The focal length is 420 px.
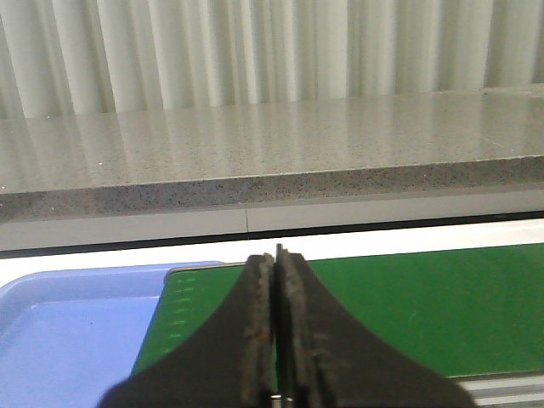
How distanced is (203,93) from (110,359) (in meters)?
0.804

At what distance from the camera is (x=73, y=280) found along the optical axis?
0.475 m

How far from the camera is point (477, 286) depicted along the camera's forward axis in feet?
1.118

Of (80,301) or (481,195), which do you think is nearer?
(80,301)

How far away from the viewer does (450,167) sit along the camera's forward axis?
1.851 feet

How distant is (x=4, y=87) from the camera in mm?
1065

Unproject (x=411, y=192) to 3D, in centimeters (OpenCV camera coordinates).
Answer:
(19.2, 1.0, 57.6)

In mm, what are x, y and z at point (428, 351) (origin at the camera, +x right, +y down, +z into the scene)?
(103, 110, 278)

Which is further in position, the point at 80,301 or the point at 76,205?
the point at 76,205

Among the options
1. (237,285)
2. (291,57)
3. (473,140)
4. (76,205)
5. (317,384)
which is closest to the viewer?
(317,384)

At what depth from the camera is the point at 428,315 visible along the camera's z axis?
31.2 cm

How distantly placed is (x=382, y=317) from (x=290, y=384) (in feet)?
0.815

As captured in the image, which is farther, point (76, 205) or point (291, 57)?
point (291, 57)

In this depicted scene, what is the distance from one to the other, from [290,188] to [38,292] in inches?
12.80

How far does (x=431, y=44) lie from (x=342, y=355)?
1076mm

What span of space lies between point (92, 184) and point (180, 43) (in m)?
0.586

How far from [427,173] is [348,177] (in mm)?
106

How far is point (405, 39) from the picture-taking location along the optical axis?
1.027m

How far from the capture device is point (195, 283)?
0.375m

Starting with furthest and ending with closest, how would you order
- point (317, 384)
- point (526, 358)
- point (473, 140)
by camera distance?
point (473, 140) → point (526, 358) → point (317, 384)

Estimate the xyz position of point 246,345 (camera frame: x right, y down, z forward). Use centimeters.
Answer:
(-0.5, 2.8, 7.2)

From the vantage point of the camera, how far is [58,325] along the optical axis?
0.441 metres

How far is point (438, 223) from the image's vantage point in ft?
1.966
